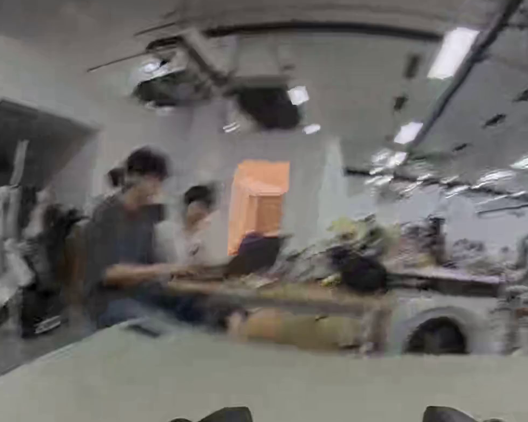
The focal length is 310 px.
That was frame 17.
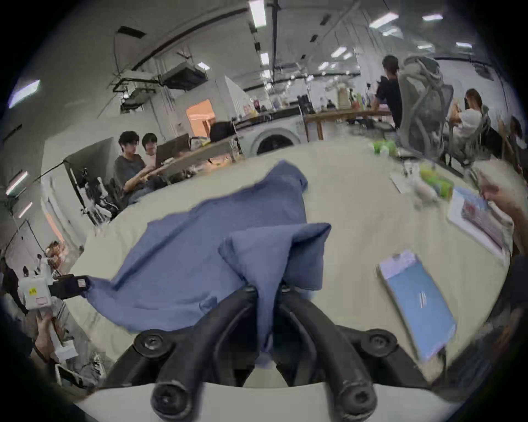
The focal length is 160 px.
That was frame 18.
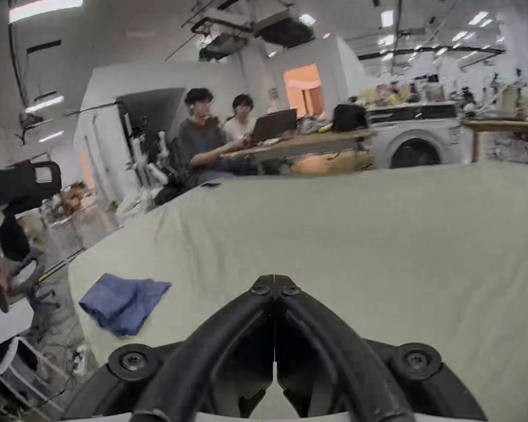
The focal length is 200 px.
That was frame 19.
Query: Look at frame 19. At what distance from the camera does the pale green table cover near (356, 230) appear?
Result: The pale green table cover near (356, 230) sits about 50.2 centimetres away.
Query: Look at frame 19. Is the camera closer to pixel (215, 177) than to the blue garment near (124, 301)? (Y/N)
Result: N.
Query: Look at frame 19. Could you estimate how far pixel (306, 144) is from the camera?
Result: Estimated at 115.5 centimetres.
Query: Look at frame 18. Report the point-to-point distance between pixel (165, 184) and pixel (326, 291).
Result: Estimated: 178.2 centimetres.
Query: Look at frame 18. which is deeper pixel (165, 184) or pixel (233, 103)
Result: It would be pixel (233, 103).
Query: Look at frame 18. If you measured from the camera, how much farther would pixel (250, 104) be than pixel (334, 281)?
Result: Roughly 124.1 centimetres.
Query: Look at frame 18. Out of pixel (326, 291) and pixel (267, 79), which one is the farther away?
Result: Pixel (267, 79) is more distant.
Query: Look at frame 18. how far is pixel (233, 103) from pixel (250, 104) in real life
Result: It's about 475.4 centimetres.
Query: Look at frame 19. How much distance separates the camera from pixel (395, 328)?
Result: The depth is 23.9 centimetres.
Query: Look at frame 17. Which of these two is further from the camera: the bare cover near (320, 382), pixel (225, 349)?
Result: Pixel (225, 349) is farther.
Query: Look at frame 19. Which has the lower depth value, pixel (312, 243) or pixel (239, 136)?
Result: pixel (312, 243)
